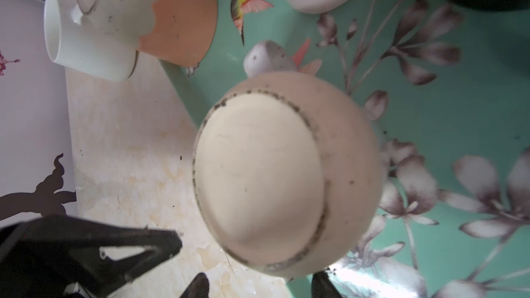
Once the photo is flipped top to bottom, which side of the frame holds the white mug near [78, 48], right or left?
Left.
Would the camera flash's light be weaker by the time it reached the cream mug near [288, 173] than at the white mug near [78, 48]?
No.
If the cream mug near [288, 173] started tipping sideways toward the white mug near [78, 48], which side of the cream mug near [288, 173], left or right as the camera sees it, would need a brace?
Left.
After a pan to centre the green tray near [460, 100] that goes twice as far as needed, on which side of centre does the green tray near [460, 100] end up, left or right?
Left.
